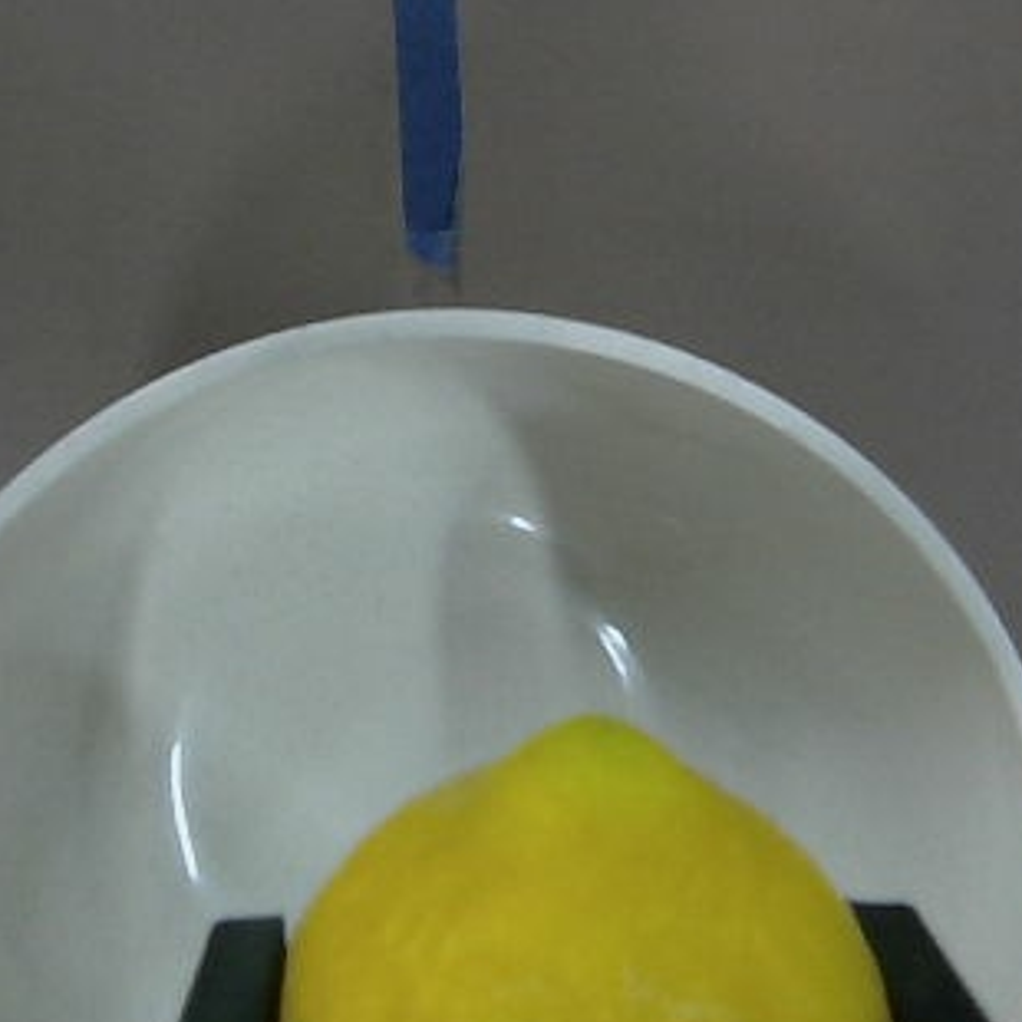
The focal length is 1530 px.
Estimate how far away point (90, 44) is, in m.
0.242
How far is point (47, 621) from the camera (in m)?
0.223
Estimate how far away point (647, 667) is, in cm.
25.3
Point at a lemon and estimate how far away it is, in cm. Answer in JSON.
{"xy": [588, 1000], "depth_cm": 12.3}
